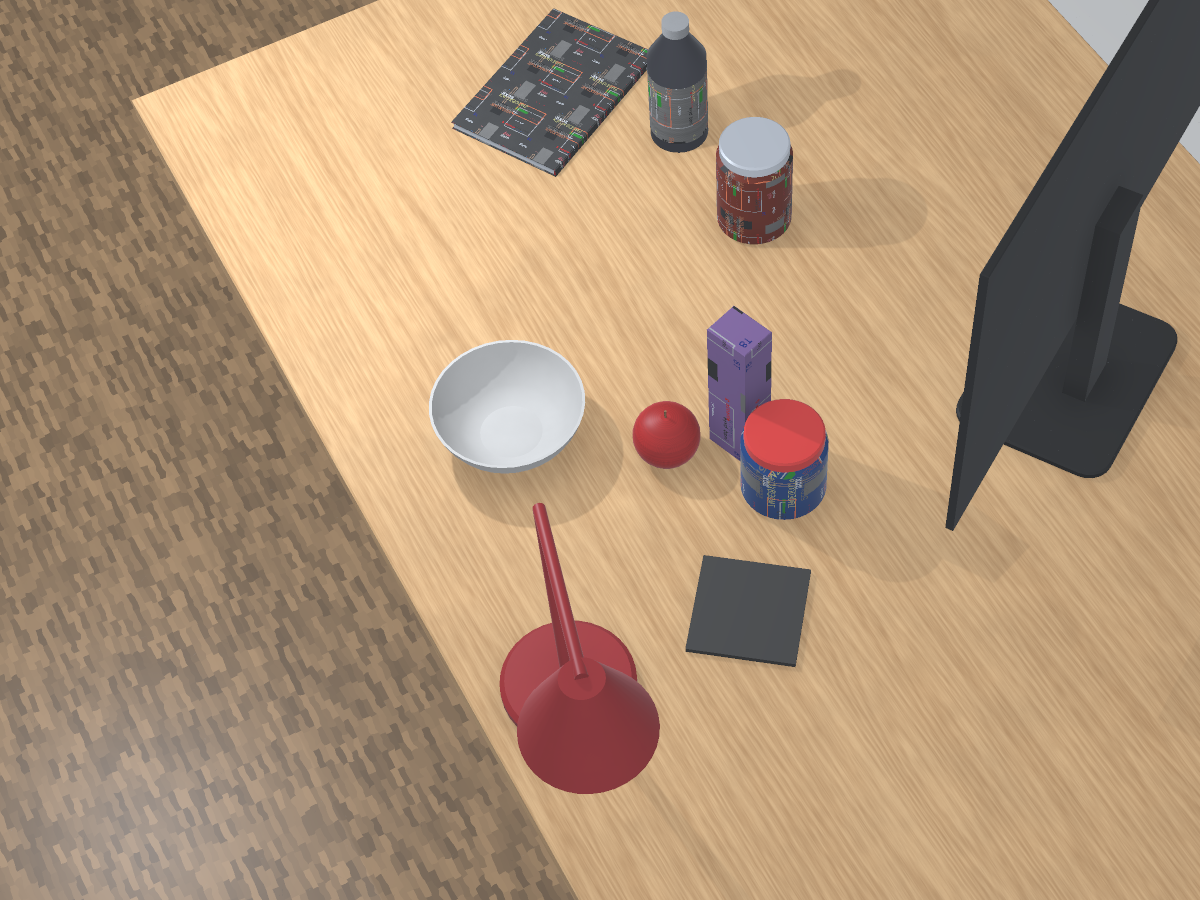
sensor-to-monitor at <1079, 274> distance ... 7.0 ft.
additional distance pixel <201, 52> beyond the tile at <748, 611> ... 5.8 ft.
the bottle at <677, 87> depth (from camera) ... 8.1 ft.
the box at <736, 375> depth (from camera) ... 7.2 ft.
depth reading for pixel <839, 799> ... 6.8 ft.
